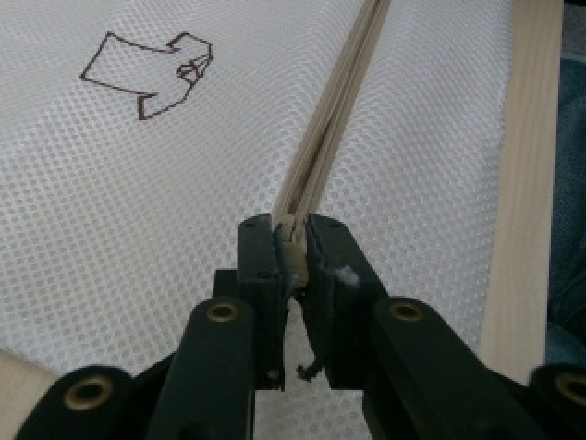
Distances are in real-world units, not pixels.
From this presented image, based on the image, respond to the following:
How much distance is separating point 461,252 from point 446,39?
0.123m

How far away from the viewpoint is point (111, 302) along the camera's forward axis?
14.7cm

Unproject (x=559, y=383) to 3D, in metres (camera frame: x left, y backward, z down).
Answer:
(-0.037, -0.060, 0.023)

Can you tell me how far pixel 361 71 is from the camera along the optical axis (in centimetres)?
20.1

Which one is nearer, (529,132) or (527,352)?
(527,352)

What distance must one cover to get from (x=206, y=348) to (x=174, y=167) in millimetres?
130

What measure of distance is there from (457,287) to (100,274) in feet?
0.461

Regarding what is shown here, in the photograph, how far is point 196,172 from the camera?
17.7cm

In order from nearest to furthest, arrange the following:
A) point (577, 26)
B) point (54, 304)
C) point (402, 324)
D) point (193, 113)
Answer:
point (402, 324) < point (54, 304) < point (193, 113) < point (577, 26)

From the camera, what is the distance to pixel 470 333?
0.155 metres

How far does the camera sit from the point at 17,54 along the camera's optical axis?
0.202 metres

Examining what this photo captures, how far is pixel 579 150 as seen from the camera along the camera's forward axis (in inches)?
10.46

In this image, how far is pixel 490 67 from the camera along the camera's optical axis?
220 millimetres

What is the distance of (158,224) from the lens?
0.164 meters

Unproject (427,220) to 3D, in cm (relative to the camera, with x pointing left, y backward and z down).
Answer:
(-5.5, -17.2, 0.0)

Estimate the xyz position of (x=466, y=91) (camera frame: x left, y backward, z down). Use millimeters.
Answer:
(-87, -210, -65)

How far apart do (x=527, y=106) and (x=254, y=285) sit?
198 mm

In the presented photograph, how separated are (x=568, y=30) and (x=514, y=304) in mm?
1433

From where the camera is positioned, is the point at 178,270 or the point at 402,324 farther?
the point at 178,270

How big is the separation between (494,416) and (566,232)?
256mm

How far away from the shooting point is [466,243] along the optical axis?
0.566 feet

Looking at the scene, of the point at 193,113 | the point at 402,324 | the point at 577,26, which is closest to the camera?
the point at 402,324

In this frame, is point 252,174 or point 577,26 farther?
point 577,26
